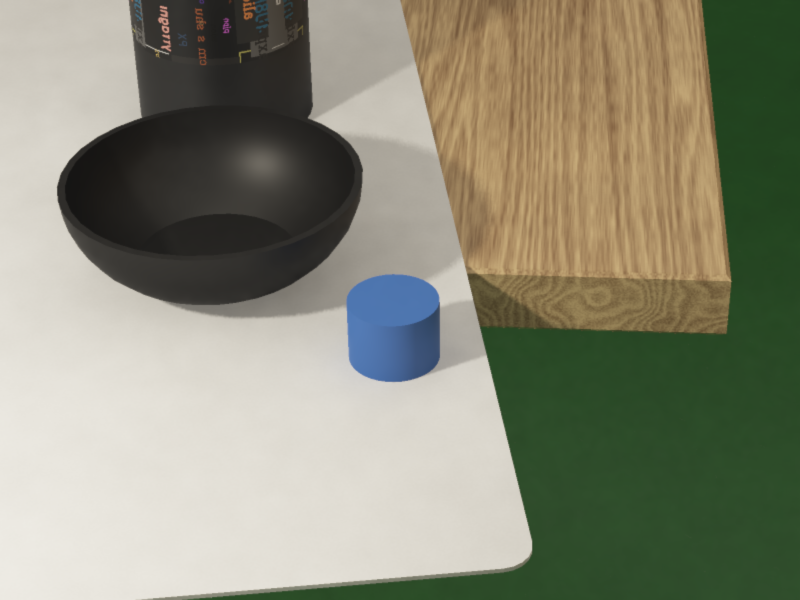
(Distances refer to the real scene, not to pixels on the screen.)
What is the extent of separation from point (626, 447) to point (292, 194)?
125.1cm

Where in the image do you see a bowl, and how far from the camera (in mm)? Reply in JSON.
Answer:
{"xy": [211, 201], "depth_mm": 773}

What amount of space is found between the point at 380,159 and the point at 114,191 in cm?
11.9

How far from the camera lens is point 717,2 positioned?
2.835 metres

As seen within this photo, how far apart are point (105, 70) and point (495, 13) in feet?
0.623

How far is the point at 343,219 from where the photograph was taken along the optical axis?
2.316ft

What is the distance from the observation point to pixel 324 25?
0.921m

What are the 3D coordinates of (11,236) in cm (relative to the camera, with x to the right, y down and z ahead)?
(-15.5, -2.5, 76.8)

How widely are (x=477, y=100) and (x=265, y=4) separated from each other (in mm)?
116

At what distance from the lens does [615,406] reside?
202.9 centimetres

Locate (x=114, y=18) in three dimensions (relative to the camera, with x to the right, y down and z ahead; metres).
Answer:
(-0.138, -0.136, 0.932)

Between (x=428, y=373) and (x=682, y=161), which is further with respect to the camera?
(x=682, y=161)

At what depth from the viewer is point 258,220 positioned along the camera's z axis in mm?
767

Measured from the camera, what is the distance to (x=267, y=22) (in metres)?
0.798

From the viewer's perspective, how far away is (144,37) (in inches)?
31.87

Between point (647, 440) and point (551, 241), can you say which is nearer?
point (551, 241)

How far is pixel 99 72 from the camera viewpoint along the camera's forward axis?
88.5 cm

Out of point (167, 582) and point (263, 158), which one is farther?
point (263, 158)
